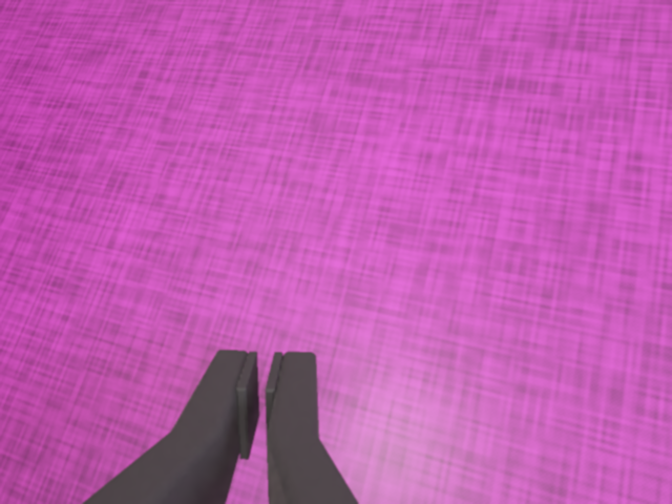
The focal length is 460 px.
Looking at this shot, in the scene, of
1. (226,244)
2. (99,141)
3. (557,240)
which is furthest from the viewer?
(99,141)

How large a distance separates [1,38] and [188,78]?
10.6 cm

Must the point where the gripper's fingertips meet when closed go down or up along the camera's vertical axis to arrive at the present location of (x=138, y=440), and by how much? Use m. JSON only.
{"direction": "down", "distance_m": 0.022}

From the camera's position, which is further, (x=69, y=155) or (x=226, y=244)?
(x=69, y=155)

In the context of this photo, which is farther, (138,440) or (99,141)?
(99,141)

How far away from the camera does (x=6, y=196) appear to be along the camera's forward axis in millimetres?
183

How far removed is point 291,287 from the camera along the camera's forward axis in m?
0.146

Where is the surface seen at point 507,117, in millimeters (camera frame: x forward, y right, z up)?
(149, 55, 43)

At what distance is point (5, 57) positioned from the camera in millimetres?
209

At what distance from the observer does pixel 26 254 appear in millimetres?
172

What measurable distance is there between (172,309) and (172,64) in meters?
0.101

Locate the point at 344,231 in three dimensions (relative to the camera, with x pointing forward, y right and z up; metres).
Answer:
(0.148, 0.003, 0.007)

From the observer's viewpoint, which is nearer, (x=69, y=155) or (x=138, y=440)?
(x=138, y=440)

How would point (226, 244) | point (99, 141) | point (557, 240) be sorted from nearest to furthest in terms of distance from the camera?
point (557, 240), point (226, 244), point (99, 141)

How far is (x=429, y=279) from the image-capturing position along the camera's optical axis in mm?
138

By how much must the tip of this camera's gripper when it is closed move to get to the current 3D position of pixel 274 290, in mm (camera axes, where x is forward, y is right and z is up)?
(22, -1, 23)

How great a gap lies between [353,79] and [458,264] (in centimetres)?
7.7

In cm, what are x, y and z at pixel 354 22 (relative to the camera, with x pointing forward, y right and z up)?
(17.4, 0.7, 8.6)

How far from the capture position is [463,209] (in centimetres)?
14.2

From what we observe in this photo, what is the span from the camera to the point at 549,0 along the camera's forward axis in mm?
159

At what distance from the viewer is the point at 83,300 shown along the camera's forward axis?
0.161 metres

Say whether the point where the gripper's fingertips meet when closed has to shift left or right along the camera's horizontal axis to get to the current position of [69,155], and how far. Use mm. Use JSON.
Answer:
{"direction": "left", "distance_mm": 87}

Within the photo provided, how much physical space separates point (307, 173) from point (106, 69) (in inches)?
4.15

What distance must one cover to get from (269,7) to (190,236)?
98mm

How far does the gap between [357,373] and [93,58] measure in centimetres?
17.2

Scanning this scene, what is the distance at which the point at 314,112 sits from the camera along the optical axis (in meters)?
0.165

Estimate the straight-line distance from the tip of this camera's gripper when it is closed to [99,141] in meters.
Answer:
0.123
